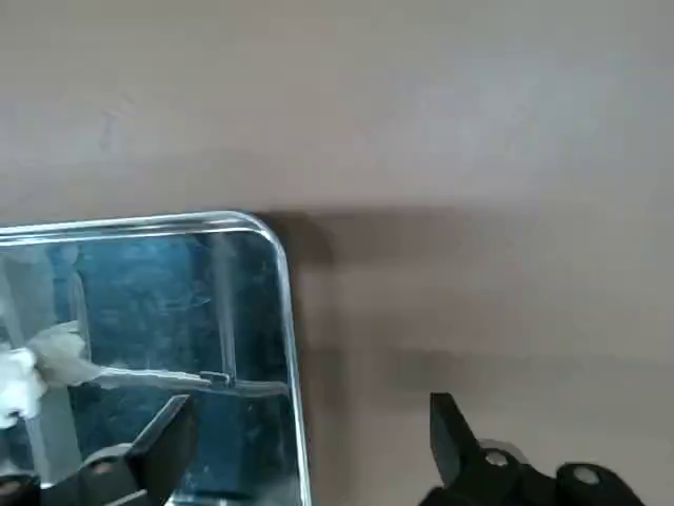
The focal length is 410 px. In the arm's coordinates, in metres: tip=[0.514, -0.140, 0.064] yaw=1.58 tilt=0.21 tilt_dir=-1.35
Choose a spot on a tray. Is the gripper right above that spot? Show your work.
Tray: pixel (176, 299)
Where the gripper would land: (344, 343)
Offset right in the image ≈ -0.092 m
Offset up in the image ≈ 0.021 m
Image right, in the arm's axes = (cos(yaw), sin(yaw)) = (cos(1.58), sin(1.58)) = (-0.009, 1.000)
Image up, in the arm's axes = (-sin(yaw), cos(yaw)) = (-1.000, -0.009)
Move = offset right × image right + offset up × image up = -0.092 × (-0.009, 1.000) + 0.021 × (-1.000, -0.009) = (-0.020, -0.092) m
Target = tip + move = (0.514, -0.140) + (-0.020, -0.092) = (0.494, -0.232) m
Distance to move = √((-0.020)² + (-0.092)²) = 0.094 m
Lined up (within 0.02 m)? 0.094 ≥ 0.02, so no
